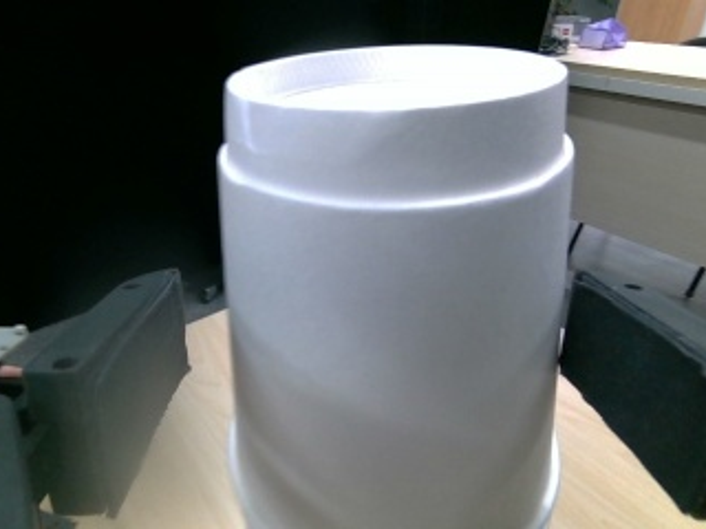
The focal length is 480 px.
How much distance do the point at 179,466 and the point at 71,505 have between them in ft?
1.217

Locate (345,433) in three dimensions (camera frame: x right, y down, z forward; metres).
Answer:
(-0.001, 0.026, 0.074)

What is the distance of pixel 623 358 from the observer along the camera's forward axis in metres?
0.083

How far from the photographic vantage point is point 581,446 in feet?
1.375

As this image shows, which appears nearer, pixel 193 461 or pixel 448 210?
pixel 448 210

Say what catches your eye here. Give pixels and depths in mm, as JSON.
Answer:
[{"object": "top cup", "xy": [393, 287], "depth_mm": 65}]

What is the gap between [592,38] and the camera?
1957 millimetres

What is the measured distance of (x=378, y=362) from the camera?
69mm

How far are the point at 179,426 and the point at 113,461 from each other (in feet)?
1.320

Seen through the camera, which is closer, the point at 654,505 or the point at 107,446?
the point at 107,446

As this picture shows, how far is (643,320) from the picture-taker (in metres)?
0.079

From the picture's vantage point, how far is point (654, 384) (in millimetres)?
77

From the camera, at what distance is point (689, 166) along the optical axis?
1.457 m

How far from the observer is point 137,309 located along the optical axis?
0.257ft

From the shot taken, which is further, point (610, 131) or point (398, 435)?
point (610, 131)

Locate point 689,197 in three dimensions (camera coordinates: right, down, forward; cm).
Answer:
(101.0, -20.3, 148.3)

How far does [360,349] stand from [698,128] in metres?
1.705
